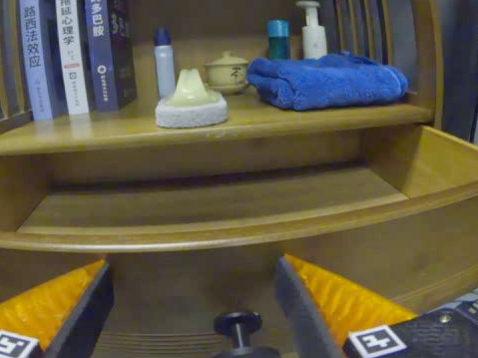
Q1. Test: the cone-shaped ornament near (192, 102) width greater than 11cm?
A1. Nope

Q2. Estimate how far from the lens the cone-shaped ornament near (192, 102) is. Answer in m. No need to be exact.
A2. 0.32m

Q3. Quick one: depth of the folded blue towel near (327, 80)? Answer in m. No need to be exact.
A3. 0.35m

